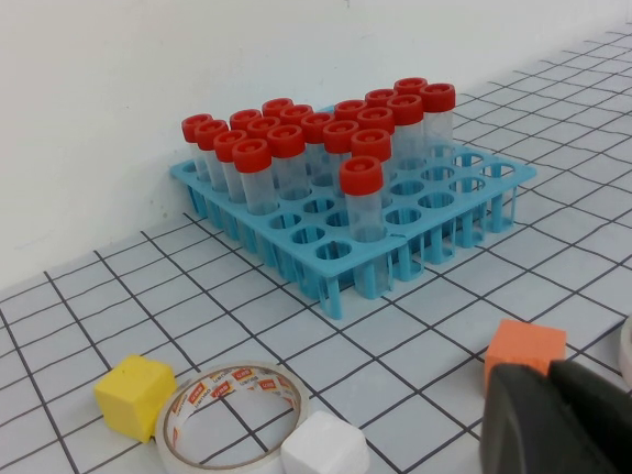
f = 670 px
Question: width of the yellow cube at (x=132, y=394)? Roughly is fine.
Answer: 0.04 m

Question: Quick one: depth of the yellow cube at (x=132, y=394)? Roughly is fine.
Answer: 0.40 m

